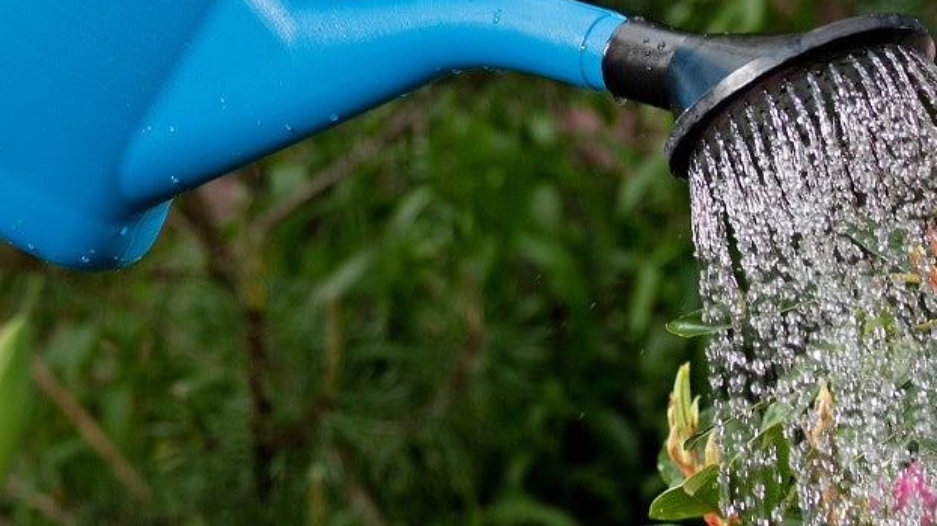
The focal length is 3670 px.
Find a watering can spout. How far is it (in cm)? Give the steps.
Pixel: (339, 62)
Opposite edges: (146, 115), (615, 14)
Size in pixels = √((615 - 146)² + (115 - 14)²) = 480 px
Actual size ≈ 19.6 cm
Depth = focal length × actual size / size in pixels = 3670 × 19.6 / 480 = 149.9 cm
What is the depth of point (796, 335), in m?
1.54
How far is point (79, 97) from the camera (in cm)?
152.7
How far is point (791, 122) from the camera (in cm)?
137.3
